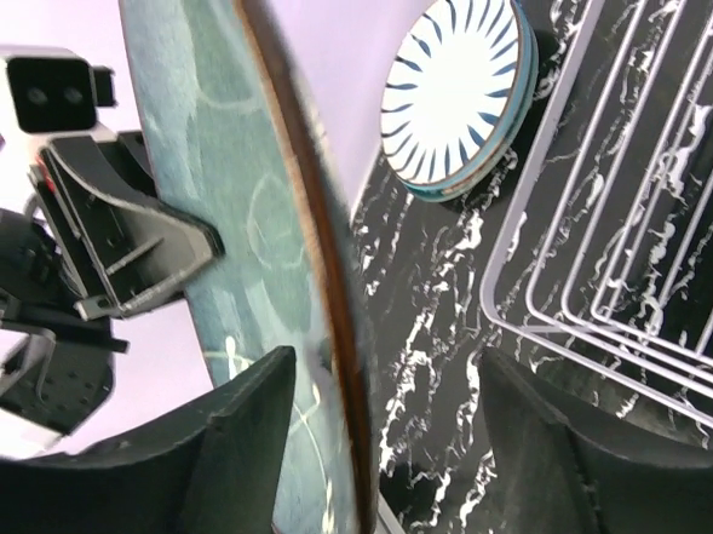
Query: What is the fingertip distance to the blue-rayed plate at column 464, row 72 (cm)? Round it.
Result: 41 cm.
